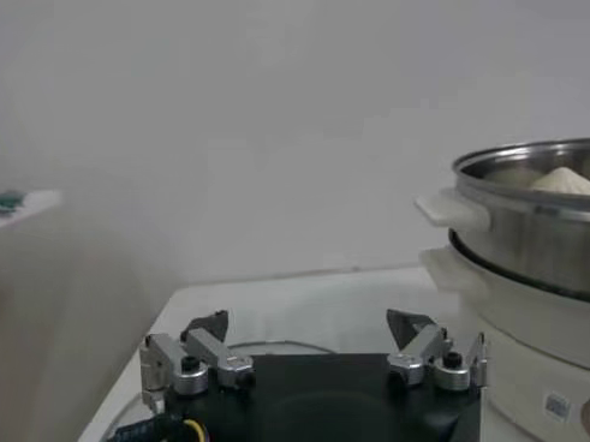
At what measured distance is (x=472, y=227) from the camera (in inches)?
12.78

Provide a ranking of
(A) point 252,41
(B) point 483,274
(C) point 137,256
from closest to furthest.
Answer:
1. (B) point 483,274
2. (A) point 252,41
3. (C) point 137,256

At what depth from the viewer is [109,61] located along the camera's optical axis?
60.2 centimetres

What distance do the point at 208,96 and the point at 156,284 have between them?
1.134 feet

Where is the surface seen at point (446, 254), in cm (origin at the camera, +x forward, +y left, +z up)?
(37.8, -14.3, -3.1)

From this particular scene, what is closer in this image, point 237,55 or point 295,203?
point 237,55

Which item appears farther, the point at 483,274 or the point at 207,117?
the point at 207,117

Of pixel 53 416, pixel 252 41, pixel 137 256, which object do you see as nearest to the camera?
pixel 252 41

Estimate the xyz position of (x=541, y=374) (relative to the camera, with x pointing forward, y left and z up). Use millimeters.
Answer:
(299, -185, -115)

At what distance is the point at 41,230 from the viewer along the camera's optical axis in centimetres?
68.4

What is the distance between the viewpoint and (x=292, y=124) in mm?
633

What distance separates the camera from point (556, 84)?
2.026 ft

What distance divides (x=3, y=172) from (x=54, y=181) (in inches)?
3.46

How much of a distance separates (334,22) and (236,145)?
0.776 ft

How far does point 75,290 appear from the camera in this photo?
720 mm

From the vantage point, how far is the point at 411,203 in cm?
67.5

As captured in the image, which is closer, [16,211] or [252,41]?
[16,211]

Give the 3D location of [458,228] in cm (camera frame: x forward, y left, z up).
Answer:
(33.1, -13.5, -0.7)

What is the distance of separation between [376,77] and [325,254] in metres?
0.30

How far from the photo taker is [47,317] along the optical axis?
0.74 metres

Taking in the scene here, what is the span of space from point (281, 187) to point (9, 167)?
46.1 centimetres

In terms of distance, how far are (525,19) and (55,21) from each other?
69.6 centimetres

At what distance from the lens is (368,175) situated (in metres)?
0.66
